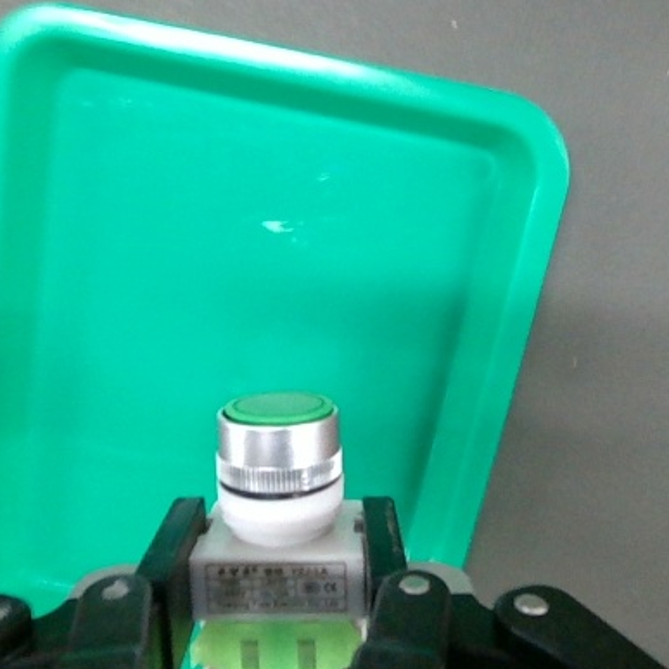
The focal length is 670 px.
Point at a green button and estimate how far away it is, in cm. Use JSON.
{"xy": [293, 407], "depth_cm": 14.6}
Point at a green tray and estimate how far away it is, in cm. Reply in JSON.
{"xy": [211, 218], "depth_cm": 32.8}
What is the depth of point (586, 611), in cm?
10.9
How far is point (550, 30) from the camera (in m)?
0.30
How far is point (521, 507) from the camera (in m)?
0.36
